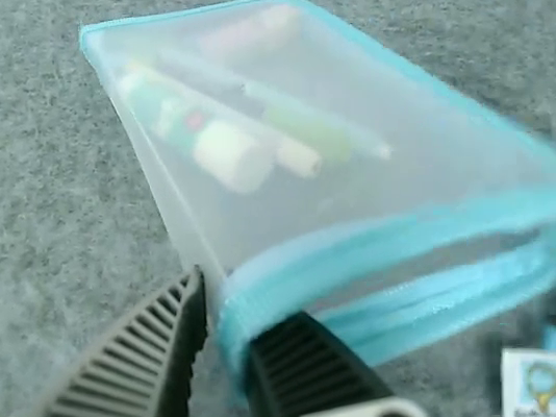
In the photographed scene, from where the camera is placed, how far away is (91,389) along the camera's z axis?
83 millimetres

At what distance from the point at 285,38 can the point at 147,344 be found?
200mm

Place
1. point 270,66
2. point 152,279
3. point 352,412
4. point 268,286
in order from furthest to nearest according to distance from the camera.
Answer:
1. point 270,66
2. point 152,279
3. point 268,286
4. point 352,412

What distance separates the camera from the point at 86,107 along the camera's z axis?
0.779 feet

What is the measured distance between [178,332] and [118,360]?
14 millimetres

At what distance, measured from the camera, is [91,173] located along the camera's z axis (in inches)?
8.53

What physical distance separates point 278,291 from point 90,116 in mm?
172

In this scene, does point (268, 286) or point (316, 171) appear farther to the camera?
point (316, 171)

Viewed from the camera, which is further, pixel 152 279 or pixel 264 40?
pixel 264 40

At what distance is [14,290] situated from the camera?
0.19 m

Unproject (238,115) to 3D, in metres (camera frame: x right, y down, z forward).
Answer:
(-0.018, -0.043, 0.215)

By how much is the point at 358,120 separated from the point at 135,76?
10.9cm

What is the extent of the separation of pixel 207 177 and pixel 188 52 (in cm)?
8.6

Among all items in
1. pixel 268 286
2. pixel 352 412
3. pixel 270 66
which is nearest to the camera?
pixel 352 412

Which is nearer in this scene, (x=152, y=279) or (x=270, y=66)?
(x=152, y=279)

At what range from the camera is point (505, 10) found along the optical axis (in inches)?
10.61

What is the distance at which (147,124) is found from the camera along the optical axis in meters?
0.21

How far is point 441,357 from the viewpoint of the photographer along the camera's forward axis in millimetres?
175

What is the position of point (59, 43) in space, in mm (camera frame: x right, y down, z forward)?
(-122, -92, 262)

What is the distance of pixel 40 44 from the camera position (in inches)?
10.31

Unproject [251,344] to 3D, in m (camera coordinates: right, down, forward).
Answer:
(-0.006, 0.029, 0.098)

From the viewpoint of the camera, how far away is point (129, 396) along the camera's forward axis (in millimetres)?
83

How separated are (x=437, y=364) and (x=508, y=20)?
0.20 meters
